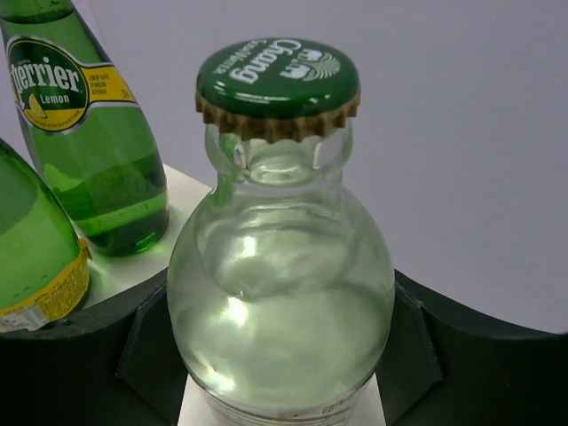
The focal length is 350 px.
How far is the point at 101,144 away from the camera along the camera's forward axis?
0.580 feet

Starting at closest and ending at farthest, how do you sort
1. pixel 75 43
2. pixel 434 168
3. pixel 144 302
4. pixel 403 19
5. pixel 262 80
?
pixel 262 80
pixel 144 302
pixel 75 43
pixel 403 19
pixel 434 168

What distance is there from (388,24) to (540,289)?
31.4cm

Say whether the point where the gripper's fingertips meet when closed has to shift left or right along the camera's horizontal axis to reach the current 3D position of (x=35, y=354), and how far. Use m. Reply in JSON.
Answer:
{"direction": "left", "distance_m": 0.035}

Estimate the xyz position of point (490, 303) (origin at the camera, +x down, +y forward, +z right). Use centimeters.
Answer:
(11.0, 41.7, 25.2)

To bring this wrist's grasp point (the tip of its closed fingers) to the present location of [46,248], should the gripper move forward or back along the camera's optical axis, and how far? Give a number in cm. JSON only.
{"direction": "forward", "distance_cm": 1.9}

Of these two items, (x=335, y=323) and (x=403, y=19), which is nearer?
(x=335, y=323)

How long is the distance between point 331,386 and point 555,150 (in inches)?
12.17

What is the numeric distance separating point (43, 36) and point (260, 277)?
0.494 ft

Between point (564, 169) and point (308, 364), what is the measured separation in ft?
1.050

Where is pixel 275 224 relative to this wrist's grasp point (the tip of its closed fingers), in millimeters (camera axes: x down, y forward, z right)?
(-18, -72, -1)

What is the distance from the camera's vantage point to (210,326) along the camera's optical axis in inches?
3.22

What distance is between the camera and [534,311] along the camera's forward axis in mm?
387

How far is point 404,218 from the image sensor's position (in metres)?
0.423

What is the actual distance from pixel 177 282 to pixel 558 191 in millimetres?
337

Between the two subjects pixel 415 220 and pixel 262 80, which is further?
pixel 415 220

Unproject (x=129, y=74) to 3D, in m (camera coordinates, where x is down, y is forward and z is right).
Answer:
(-0.239, 0.603, -0.264)

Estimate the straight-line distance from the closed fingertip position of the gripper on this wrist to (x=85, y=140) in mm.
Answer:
114

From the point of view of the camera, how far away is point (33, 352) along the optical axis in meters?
0.049

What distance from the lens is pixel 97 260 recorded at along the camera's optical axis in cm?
23.2

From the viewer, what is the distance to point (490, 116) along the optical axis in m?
0.299

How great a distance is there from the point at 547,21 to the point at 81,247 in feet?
1.117

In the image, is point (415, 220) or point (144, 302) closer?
point (144, 302)

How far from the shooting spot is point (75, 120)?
0.544ft

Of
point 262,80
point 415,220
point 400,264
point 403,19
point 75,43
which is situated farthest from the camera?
point 400,264

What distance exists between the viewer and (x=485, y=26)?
0.264 meters

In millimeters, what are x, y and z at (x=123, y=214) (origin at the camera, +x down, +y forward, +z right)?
(2, 209, -94)
